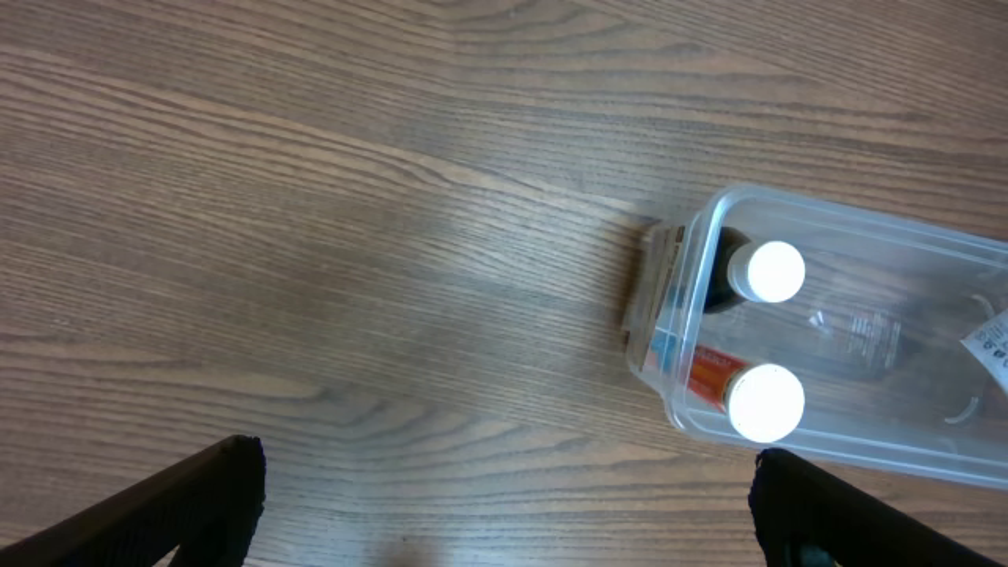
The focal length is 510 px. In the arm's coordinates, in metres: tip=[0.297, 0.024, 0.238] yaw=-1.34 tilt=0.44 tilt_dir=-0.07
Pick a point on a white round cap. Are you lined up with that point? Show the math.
White round cap: at (764, 399)
Going straight down, the gripper lands at: (452, 321)
Offset right in the picture: about 0.128 m
Offset up in the picture: about -0.019 m
Picture right, in the arm's axes = (cos(yaw), sin(yaw)) = (cos(-1.34), sin(-1.34)) = (0.229, -0.973)
Picture up, in the arm's axes = (-sin(yaw), cos(yaw)) = (0.973, 0.229)
Move = offset right * picture right + offset up * picture up = 0.128 * (0.229, -0.973) + (-0.019) * (0.973, 0.229) = (0.011, -0.129) m
New position = tip + move = (0.297, 0.024) + (0.011, -0.129) = (0.308, -0.105) m
Distance to move = sqrt(0.011^2 + (-0.129)^2) = 0.129 m
Lined up (within 0.02 m)? 0.129 >= 0.02, so no
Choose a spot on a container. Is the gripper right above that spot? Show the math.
Container: at (904, 289)
Going straight down, the gripper lands at: (452, 321)
Offset right in the picture: about 0.338 m
Offset up in the picture: about 0.024 m
Picture right, in the arm's axes = (cos(yaw), sin(yaw)) = (cos(-1.34), sin(-1.34)) = (0.229, -0.973)
Picture up, in the arm's axes = (-sin(yaw), cos(yaw)) = (0.973, 0.229)
Move = offset right * picture right + offset up * picture up = 0.338 * (0.229, -0.973) + 0.024 * (0.973, 0.229) = (0.101, -0.323) m
New position = tip + move = (0.297, 0.024) + (0.101, -0.323) = (0.398, -0.299) m
Distance to move = sqrt(0.101^2 + (-0.323)^2) = 0.338 m
Lined up (within 0.02 m)? 0.338 >= 0.02, so no
